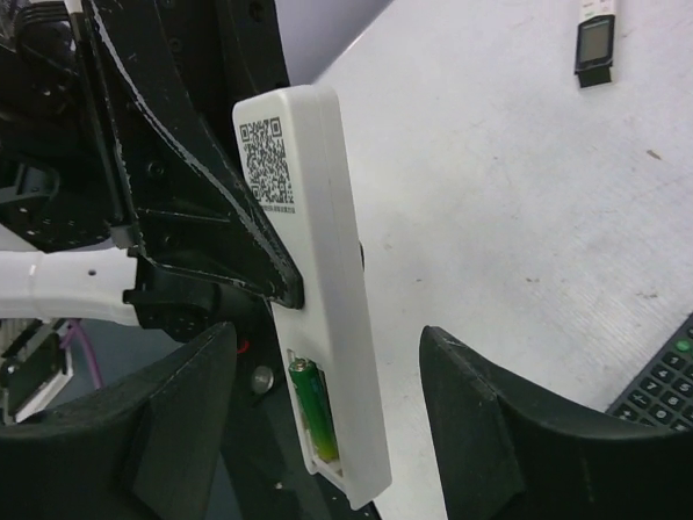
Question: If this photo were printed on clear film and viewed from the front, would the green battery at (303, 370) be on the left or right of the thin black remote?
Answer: left

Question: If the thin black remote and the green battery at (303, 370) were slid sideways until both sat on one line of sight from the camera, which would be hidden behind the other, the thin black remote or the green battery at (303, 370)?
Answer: the thin black remote

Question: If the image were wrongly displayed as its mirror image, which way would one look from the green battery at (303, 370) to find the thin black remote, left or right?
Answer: left

